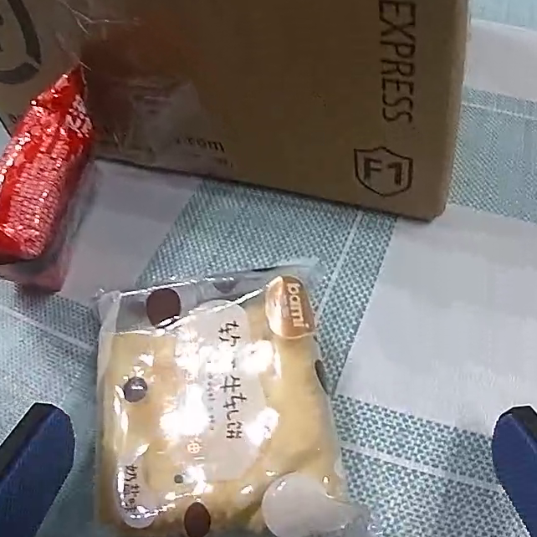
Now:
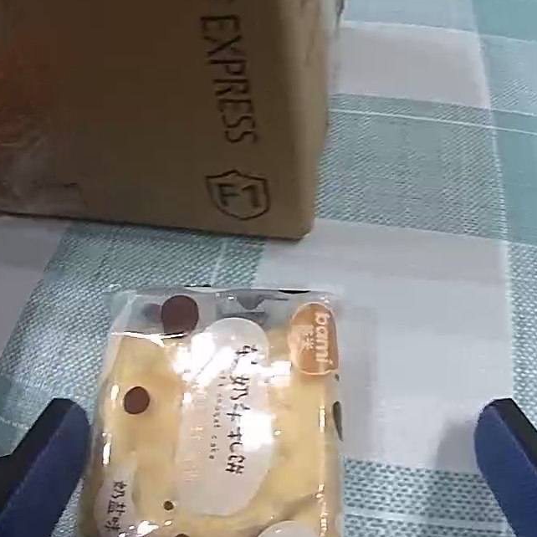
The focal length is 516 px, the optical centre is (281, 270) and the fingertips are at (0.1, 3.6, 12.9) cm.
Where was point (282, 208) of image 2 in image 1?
[422, 189]
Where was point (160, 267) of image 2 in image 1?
[293, 231]
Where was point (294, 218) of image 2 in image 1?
[431, 200]
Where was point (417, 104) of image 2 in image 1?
out of view
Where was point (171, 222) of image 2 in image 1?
[308, 190]
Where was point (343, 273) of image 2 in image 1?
[466, 257]
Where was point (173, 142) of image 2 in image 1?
[329, 113]
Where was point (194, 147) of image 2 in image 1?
[347, 121]
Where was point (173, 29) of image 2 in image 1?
[348, 8]
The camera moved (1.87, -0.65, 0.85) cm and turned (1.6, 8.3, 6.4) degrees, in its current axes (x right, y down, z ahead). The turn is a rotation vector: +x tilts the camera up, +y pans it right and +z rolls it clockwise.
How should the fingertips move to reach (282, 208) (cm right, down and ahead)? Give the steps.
Same point in image 1: (422, 189)
Lens distortion: too large to triangulate
Depth by eye: about 16.3 cm
Right of the camera = (x - centre x) * depth / focal length = (282 - 281) * 16.3 / 516 = 0.0 cm
Down from the camera = (y - centre y) * depth / focal length = (208 - 270) * 16.3 / 516 = -2.0 cm
Offset = (right, down, depth) - fingertips = (0.0, -2.0, 16.3) - (0.1, 3.6, 12.9) = (-0.1, -5.6, 3.4) cm
Would the fingertips close on that exact spot? no
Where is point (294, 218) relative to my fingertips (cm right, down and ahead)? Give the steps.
Same point in image 1: (431, 200)
Lens distortion: too large to triangulate
Depth by eye: about 16.7 cm
Right of the camera = (x - centre x) * depth / focal length = (294 - 281) * 16.7 / 516 = 0.4 cm
Down from the camera = (y - centre y) * depth / focal length = (218 - 270) * 16.7 / 516 = -1.7 cm
Offset = (right, down, depth) - fingertips = (0.4, -1.7, 16.7) - (0.1, 3.6, 12.9) = (0.3, -5.3, 3.8) cm
Would the fingertips close on that exact spot? no
